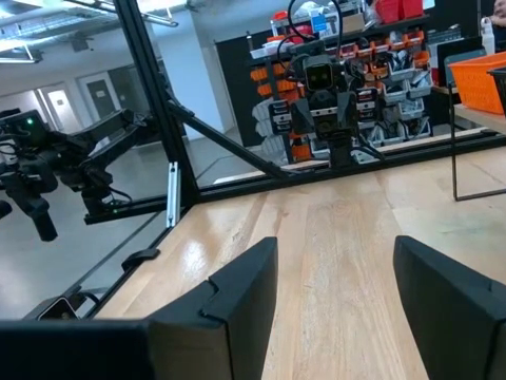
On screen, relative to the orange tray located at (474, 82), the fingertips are lower.
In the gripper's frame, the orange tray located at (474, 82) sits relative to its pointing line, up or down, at 4 cm up.
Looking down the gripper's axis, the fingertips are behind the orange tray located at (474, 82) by 32 cm.
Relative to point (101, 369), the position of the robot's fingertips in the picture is higher.
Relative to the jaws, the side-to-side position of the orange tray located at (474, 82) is 19 cm to the right.
